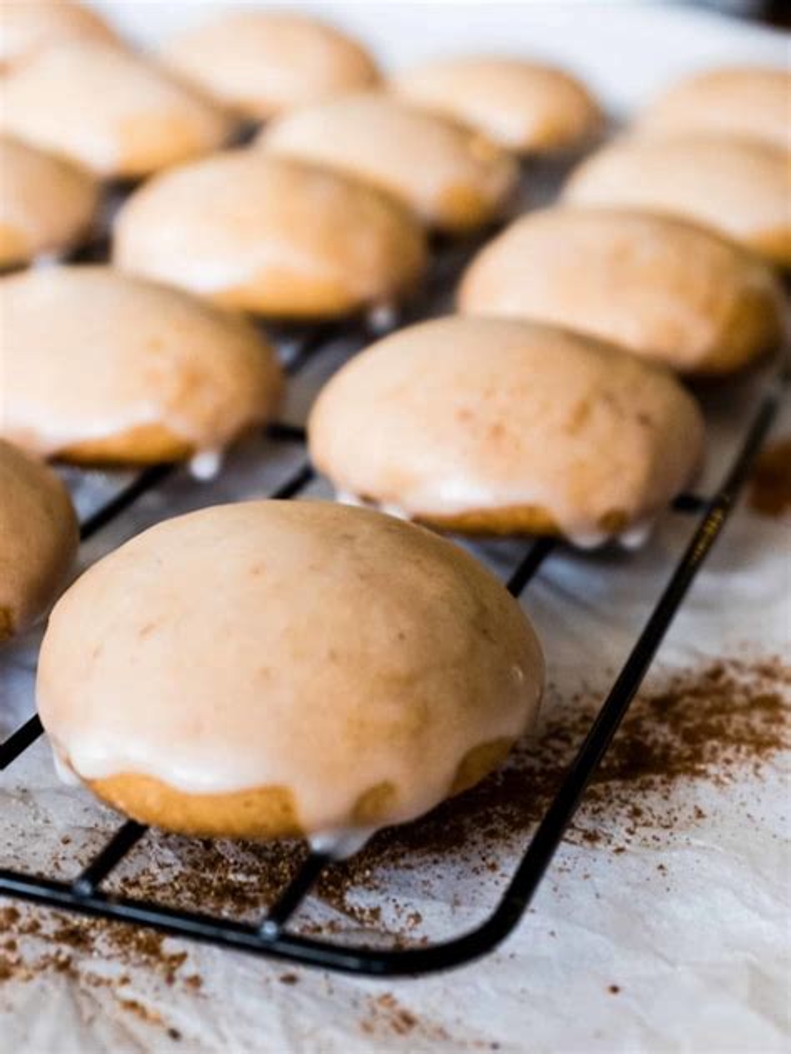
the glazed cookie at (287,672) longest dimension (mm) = 64
